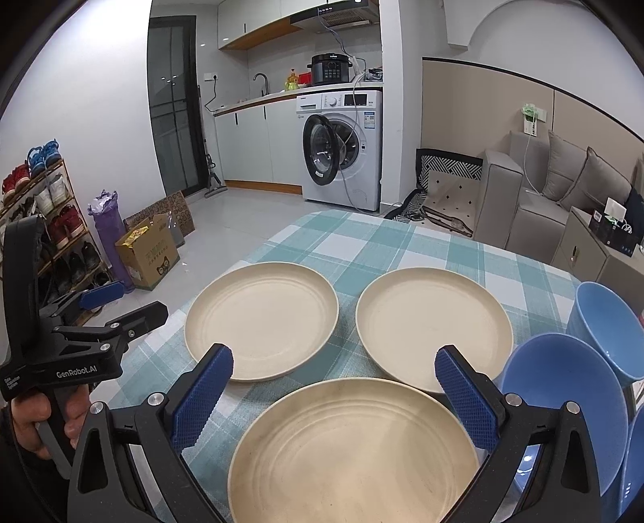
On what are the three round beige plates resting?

On a checked tablecloth

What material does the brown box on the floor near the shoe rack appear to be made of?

Cardboard

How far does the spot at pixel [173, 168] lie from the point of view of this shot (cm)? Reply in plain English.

Judging by eye, the spot at pixel [173, 168] is 187.2 cm from the camera.

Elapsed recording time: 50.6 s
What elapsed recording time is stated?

The stated elapsed recording time is 50.6 s.

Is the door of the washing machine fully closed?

No, the door of the washing machine is open.

